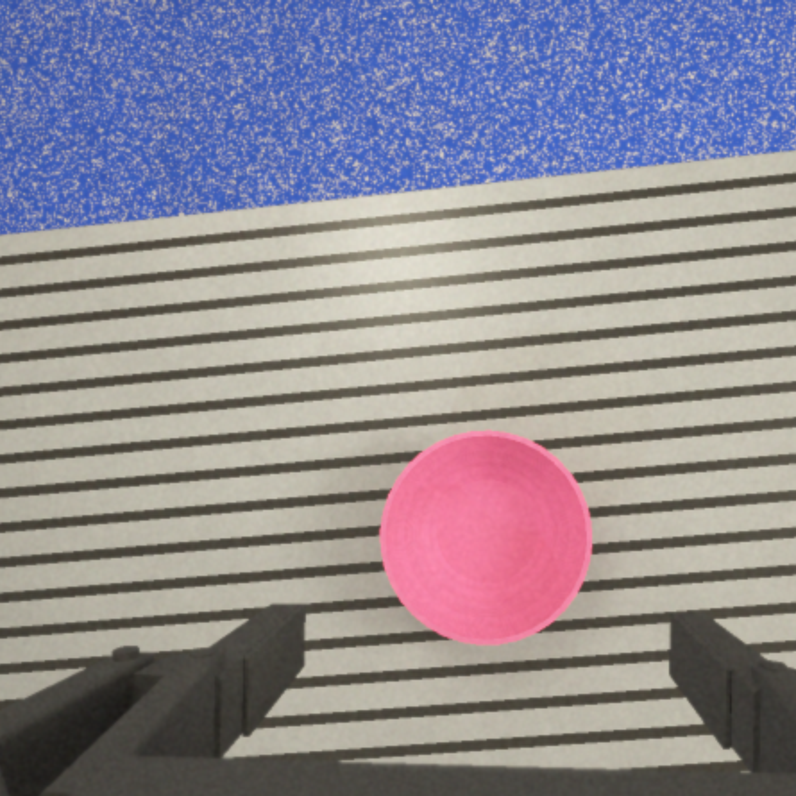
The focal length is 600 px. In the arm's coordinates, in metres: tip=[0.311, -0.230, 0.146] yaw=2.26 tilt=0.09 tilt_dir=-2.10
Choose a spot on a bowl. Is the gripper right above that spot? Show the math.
Bowl: at (485, 537)
Where the gripper would land: (498, 548)
Offset right in the picture ≈ -0.008 m
Offset up in the picture ≈ 0.007 m
Picture right, in the arm's axes = (cos(yaw), sin(yaw)) = (cos(2.26), sin(2.26)) = (-0.636, 0.772)
Picture up, in the arm's axes = (-sin(yaw), cos(yaw)) = (-0.772, -0.636)
Move = offset right * picture right + offset up * picture up = -0.008 * (-0.636, 0.772) + 0.007 * (-0.772, -0.636) = (0.000, -0.011) m
Target = tip + move = (0.311, -0.230) + (0.000, -0.011) = (0.311, -0.241) m
Length of the move = sqrt(0.000^2 + (-0.011)^2) = 0.011 m
Lined up (within 0.02 m)? 0.011 < 0.02, so yes
